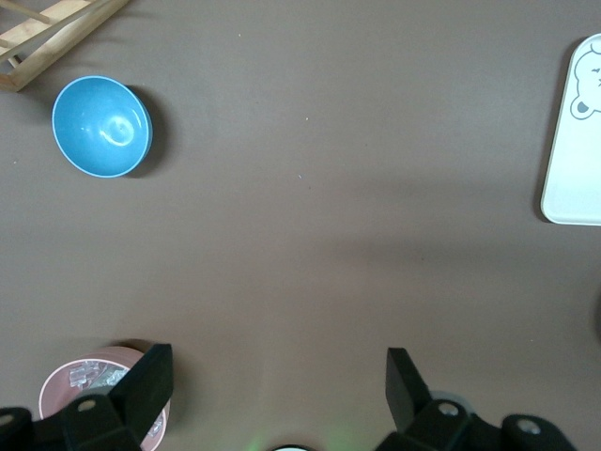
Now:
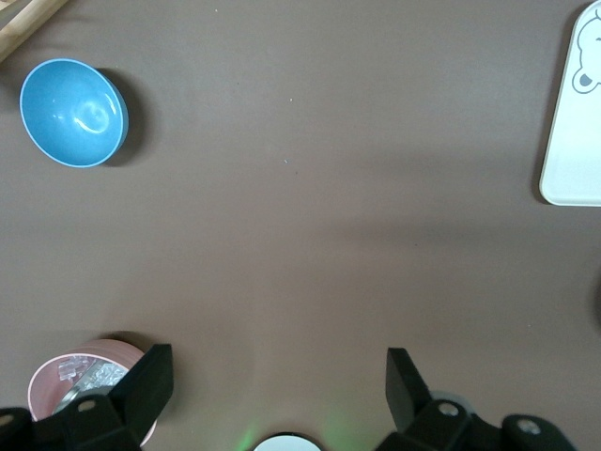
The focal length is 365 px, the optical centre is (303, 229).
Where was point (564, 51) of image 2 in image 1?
[563, 80]
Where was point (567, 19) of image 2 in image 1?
[565, 51]
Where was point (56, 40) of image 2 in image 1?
[89, 59]
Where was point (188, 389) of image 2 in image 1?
[195, 399]
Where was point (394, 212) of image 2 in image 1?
[403, 227]
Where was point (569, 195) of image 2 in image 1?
[569, 215]
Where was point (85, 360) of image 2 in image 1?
[96, 366]
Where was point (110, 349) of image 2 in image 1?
[122, 355]
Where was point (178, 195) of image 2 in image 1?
[195, 207]
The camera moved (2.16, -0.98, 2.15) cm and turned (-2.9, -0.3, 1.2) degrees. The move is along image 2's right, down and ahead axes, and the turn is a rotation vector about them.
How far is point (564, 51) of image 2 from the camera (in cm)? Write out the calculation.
Same point in image 1: (563, 80)
Lens distortion: small
With the camera's turn undone = (563, 80) rotated by (2.9, 0.3, -1.2) degrees = (568, 52)
Parallax in x = 568 − 564 = 4 px, too small to triangulate
Depth ≈ 48.1 cm
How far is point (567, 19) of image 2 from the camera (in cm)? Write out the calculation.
Same point in image 1: (565, 51)
Lens distortion: small
With the camera's turn undone = (565, 51) rotated by (2.9, 0.3, -1.2) degrees = (571, 21)
Parallax in x = 571 − 567 = 4 px, too small to triangulate
Depth ≈ 47.0 cm
